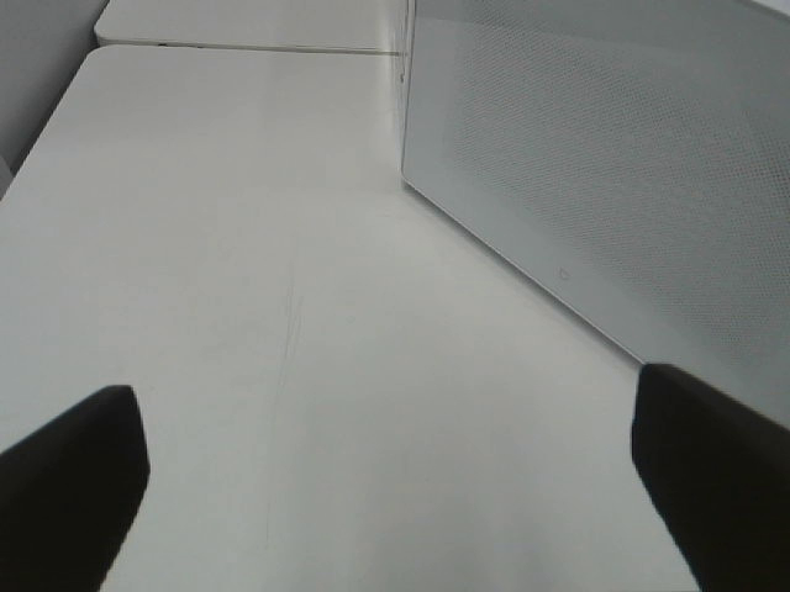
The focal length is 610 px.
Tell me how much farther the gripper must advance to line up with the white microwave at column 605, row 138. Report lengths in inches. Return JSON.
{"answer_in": 10.4}
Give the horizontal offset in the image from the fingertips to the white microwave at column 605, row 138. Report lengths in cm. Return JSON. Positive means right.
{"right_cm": 13.0}
